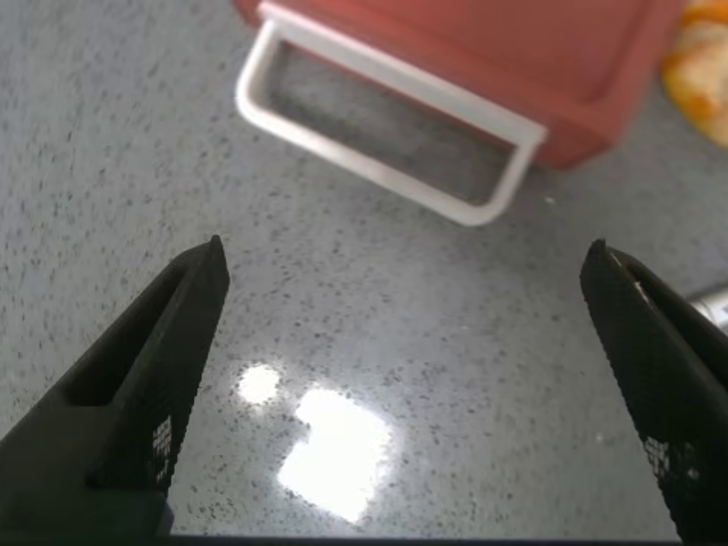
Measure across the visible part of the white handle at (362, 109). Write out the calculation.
Real span ≈ 14.9 cm
Edge pixels: (249, 57), (519, 182)
Span in pixels = √((519 − 249)² + (182 − 57)²) = 298 px
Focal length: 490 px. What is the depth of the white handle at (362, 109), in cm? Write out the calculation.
Distance = focal length × real span / span in pixels = 490 × 14.9 / 298 = 24.5 cm
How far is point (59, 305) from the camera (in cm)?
30.6
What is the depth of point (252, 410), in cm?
30.0
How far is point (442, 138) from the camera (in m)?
0.29
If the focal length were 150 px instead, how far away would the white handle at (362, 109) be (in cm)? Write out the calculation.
Distance = focal length × real span / span in pixels = 150 × 14.9 / 298 = 7.5 cm
